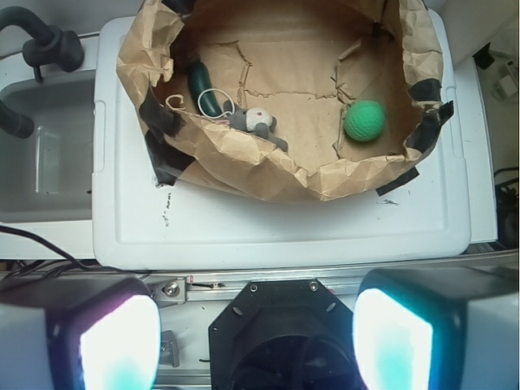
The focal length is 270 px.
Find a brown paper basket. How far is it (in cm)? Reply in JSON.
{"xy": [341, 178], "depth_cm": 19.0}
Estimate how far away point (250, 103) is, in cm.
29.9
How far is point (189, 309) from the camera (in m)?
0.288
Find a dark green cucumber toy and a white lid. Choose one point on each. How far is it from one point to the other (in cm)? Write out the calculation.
Dark green cucumber toy: pixel (202, 88), depth ≈ 27.8 cm
White lid: pixel (268, 232), depth ≈ 29.2 cm
Offset across the image ≈ 16.7 cm
Depth offset = 29.2 − 27.8 = 1.4 cm
Total distance = √(offset across the image² + depth offset²) = √(16.7² + 1.4²) = 16.8 cm
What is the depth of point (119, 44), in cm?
31.0
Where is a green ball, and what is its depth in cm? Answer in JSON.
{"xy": [364, 119], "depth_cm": 27.0}
